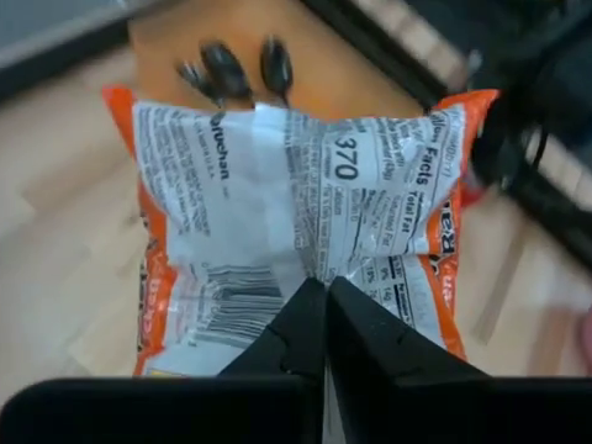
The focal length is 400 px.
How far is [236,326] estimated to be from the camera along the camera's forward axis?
0.108 meters

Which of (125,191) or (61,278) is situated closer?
(61,278)

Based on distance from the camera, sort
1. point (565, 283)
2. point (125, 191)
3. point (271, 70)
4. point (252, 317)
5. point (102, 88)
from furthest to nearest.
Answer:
point (565, 283)
point (271, 70)
point (102, 88)
point (125, 191)
point (252, 317)

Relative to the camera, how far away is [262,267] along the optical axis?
0.113 m

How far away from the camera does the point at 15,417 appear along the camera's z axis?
3.5cm

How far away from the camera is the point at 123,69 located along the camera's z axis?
396mm

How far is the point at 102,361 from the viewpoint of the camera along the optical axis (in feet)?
0.937

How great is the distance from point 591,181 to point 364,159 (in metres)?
0.691

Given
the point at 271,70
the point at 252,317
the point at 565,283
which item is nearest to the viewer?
the point at 252,317

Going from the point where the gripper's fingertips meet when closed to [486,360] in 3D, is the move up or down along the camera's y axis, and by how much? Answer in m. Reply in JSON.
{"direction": "down", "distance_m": 0.125}

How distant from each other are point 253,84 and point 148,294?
0.368 meters

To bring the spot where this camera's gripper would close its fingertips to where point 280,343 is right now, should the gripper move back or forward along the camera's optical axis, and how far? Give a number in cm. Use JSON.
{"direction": "back", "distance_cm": 4.1}

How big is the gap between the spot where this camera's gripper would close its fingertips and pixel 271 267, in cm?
1.8

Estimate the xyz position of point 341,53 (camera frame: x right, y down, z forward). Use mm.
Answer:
(56, -211, 501)

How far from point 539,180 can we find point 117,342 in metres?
0.555

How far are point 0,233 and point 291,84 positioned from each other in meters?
0.319

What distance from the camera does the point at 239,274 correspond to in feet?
0.376

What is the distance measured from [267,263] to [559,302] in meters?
0.515

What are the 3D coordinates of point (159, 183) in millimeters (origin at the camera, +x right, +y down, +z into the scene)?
(-39, -11, 115)

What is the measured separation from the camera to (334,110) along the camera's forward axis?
0.478 metres

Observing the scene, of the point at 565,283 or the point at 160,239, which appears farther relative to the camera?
the point at 565,283

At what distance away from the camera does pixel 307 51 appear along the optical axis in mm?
484

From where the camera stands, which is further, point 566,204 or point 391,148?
point 566,204

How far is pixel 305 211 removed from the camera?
10.8 centimetres

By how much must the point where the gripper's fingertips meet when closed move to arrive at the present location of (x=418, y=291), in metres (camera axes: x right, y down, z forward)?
(0.025, -0.001, 0.000)

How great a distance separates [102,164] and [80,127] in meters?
0.042

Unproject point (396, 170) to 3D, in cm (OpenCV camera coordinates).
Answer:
(2.8, -1.4, 11.0)
